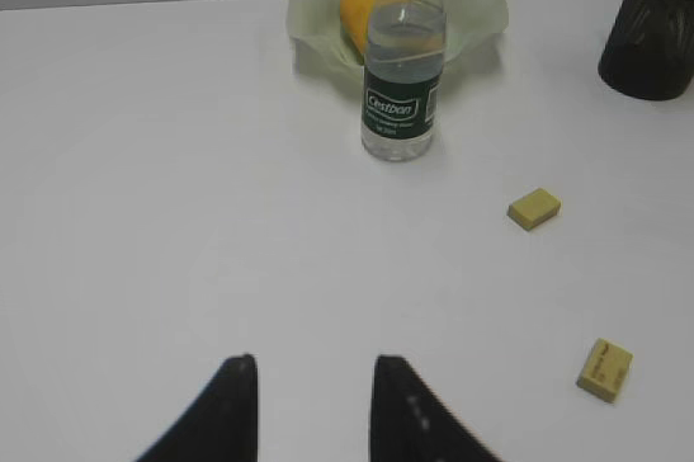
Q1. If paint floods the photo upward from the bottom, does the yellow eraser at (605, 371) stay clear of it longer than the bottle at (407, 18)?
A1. no

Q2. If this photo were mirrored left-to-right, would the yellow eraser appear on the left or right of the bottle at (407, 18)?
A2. left

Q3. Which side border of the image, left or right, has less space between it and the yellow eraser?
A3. right

